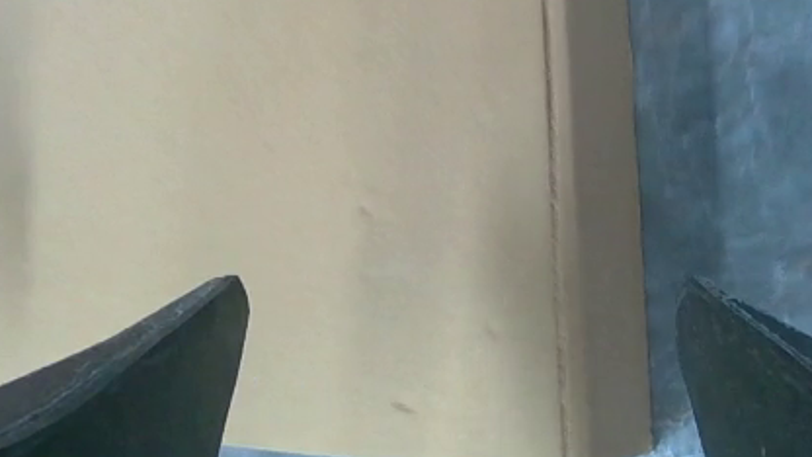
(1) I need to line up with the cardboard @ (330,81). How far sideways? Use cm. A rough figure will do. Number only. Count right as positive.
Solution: -4
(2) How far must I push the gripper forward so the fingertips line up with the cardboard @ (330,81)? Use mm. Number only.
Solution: 88
